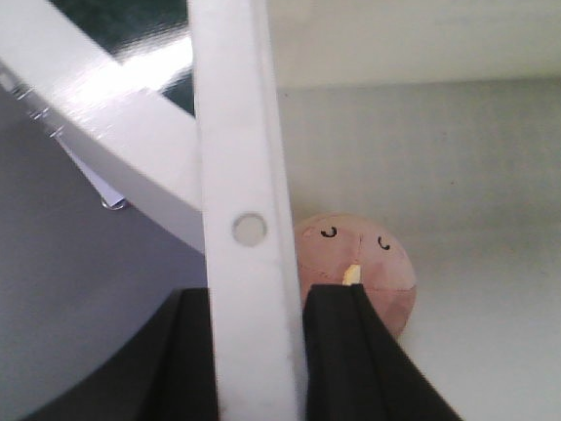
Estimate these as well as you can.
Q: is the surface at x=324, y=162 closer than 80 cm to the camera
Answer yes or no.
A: yes
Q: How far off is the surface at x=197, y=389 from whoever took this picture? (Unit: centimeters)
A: around 8.3 cm
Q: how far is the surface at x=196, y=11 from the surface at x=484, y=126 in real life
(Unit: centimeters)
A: around 30.4 cm
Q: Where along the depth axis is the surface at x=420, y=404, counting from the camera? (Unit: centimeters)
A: around 7.6 cm
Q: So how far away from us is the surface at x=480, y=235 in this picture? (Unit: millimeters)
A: around 348 mm
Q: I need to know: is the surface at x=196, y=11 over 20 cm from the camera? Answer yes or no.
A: no
